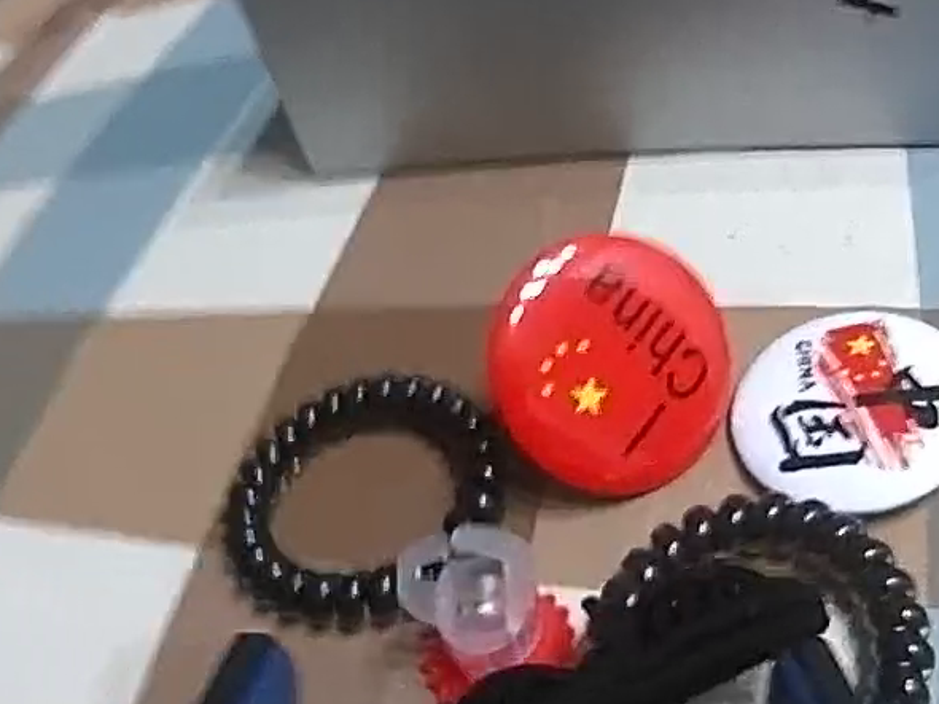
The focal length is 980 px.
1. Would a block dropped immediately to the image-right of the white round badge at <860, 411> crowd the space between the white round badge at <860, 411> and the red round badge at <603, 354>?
no
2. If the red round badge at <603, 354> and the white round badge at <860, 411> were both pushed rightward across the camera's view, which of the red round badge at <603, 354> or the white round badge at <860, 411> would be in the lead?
the white round badge
